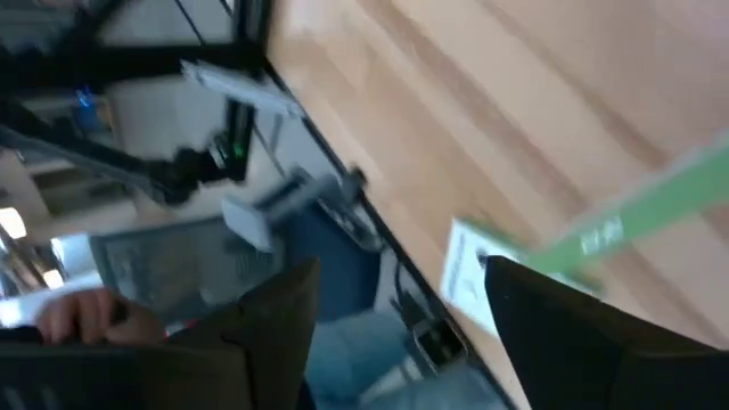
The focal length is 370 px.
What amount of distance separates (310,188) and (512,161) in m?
0.945

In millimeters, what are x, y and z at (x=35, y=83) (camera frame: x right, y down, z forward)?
(-325, -122, 360)

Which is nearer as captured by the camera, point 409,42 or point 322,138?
point 409,42

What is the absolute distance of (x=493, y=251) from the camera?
0.281 m

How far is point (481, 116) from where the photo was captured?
27.3 centimetres

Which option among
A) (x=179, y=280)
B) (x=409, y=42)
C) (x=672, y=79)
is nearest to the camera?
(x=672, y=79)

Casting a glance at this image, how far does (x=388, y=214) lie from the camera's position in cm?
39.3

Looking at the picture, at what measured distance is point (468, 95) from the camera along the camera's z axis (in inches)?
10.81

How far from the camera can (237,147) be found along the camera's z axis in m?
0.635

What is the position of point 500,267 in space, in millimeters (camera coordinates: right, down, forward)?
(35, 16, 97)

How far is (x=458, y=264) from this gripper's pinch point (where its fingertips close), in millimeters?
218

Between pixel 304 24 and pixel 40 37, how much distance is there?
0.824 feet

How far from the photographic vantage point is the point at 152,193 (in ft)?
1.963

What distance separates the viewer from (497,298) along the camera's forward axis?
0.098 metres

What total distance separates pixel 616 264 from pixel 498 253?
76 millimetres

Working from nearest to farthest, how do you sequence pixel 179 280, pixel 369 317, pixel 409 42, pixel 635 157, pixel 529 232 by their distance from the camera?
pixel 635 157 → pixel 529 232 → pixel 409 42 → pixel 369 317 → pixel 179 280

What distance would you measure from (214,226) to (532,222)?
3.529 ft

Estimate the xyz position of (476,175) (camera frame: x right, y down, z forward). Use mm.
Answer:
(87, -25, 291)

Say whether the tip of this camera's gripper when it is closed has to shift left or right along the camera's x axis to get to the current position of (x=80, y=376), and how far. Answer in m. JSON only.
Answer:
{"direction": "left", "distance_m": 0.039}

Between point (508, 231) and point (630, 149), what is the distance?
0.102 metres

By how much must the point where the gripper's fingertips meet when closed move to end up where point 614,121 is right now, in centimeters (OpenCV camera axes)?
(13.0, -6.8, 9.8)

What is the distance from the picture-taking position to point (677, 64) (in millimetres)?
180

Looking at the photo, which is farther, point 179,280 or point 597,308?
point 179,280

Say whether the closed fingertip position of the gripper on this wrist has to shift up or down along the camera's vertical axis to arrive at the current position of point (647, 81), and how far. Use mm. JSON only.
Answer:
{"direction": "up", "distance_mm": 84}

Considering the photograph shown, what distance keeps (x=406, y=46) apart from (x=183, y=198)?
0.482m

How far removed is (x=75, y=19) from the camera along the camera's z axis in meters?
0.347

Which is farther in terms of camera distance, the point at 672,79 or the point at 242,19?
the point at 242,19
